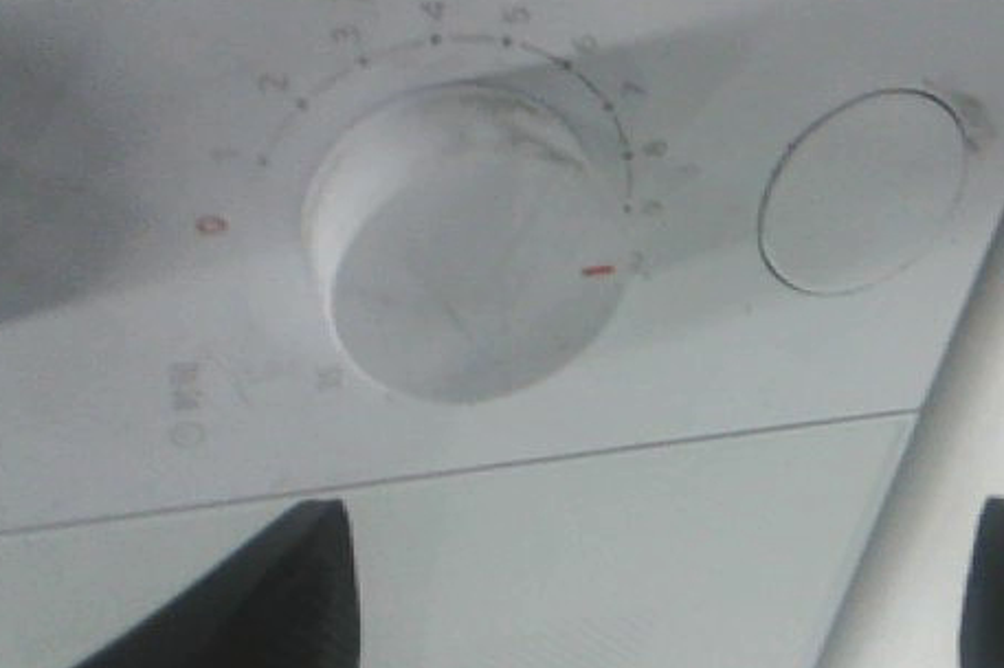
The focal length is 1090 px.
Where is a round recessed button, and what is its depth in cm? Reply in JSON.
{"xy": [864, 187], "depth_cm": 16.3}
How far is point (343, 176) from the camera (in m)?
0.12
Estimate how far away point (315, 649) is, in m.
0.11
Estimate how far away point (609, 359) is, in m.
0.16
